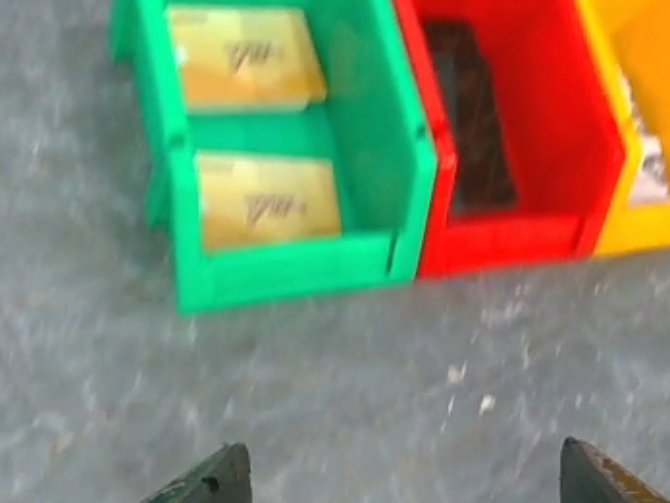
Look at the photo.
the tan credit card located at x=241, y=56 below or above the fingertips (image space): above
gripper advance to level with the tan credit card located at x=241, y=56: 30 centimeters
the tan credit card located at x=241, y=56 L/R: left
